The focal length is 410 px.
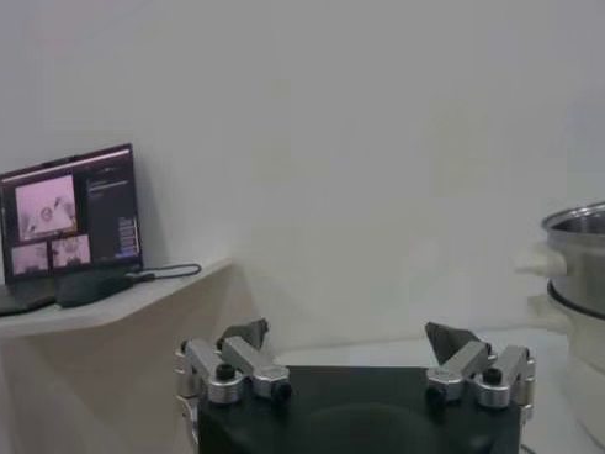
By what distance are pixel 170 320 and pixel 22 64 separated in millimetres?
671

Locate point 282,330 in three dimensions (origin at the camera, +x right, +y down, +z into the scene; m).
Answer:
(-0.038, 0.208, 0.823)

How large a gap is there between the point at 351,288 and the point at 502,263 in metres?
0.274

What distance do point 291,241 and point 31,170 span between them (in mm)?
637

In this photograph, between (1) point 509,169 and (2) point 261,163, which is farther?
(2) point 261,163

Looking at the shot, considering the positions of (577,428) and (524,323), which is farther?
(524,323)

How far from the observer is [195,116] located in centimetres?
84.3

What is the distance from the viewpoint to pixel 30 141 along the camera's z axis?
979mm

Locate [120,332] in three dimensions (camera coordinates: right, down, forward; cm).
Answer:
(-40.9, 23.8, 94.1)

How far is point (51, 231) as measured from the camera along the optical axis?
0.942 m

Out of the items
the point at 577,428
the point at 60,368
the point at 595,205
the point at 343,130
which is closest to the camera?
the point at 577,428

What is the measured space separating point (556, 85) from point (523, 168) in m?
0.141

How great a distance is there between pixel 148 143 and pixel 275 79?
31.0 centimetres

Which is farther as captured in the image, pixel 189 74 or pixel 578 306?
pixel 189 74

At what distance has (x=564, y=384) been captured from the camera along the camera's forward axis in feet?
1.643

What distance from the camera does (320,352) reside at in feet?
2.553

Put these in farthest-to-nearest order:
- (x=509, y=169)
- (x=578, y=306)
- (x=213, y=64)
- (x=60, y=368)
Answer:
(x=60, y=368) > (x=213, y=64) > (x=509, y=169) > (x=578, y=306)

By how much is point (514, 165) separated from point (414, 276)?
0.258 m

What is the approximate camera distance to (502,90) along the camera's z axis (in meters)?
0.658

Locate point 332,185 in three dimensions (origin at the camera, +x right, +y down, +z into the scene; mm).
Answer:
(57, -78, 767)

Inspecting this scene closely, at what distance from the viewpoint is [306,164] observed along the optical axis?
0.779 m

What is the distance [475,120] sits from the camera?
67.6 cm

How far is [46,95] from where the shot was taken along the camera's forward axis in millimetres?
952
